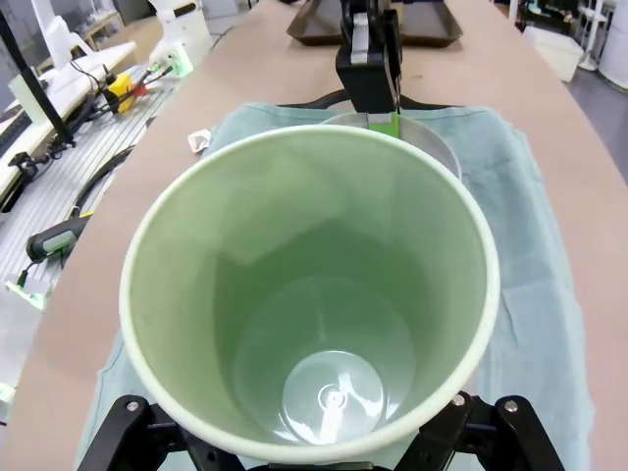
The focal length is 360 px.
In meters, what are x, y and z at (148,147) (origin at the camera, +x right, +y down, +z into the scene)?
(-0.214, -0.121, 0.402)

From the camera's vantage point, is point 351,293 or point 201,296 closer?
point 201,296

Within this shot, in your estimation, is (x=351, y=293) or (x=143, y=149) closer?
(x=351, y=293)

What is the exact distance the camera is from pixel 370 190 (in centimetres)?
11.8

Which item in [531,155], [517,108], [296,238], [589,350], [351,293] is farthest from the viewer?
[517,108]

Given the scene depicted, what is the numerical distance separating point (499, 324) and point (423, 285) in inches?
5.04

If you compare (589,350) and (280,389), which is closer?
(280,389)

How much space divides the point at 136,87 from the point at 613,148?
2.356 m

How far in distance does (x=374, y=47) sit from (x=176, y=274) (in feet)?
0.519

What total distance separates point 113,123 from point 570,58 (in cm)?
275.5

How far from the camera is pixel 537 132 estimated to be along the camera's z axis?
1.125 feet

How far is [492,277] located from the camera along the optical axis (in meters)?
0.074

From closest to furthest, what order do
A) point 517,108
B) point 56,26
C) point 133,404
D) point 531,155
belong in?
point 133,404
point 531,155
point 517,108
point 56,26

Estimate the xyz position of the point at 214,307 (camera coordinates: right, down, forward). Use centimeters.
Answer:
(-3.8, 2.3, 12.5)

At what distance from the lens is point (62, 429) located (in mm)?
204

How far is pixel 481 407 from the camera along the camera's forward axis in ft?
0.299

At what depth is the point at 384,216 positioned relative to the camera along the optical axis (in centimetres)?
12.2

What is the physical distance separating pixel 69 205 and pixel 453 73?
72.4 centimetres

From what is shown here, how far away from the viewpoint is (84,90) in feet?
2.708

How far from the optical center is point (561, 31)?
1.948 meters

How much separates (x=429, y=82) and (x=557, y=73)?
2.482m

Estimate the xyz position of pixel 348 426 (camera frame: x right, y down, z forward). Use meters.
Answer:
(0.015, 0.091, 0.161)

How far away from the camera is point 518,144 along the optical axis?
31.4 cm
